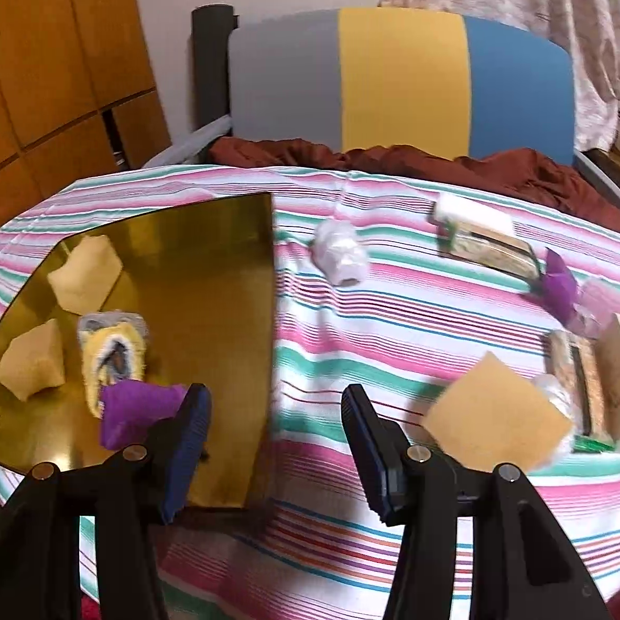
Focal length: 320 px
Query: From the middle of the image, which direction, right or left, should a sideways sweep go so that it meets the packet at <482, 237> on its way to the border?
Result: Right
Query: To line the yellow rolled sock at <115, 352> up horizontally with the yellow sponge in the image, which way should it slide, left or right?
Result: Right
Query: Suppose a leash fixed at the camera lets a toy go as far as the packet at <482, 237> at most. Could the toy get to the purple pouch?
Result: Yes
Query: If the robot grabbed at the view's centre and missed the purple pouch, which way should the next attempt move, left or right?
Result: Left
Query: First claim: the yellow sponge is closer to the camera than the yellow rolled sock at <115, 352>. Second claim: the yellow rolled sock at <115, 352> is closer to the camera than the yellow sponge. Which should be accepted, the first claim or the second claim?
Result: The first claim
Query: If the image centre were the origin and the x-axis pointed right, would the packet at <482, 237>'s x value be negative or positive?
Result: Positive
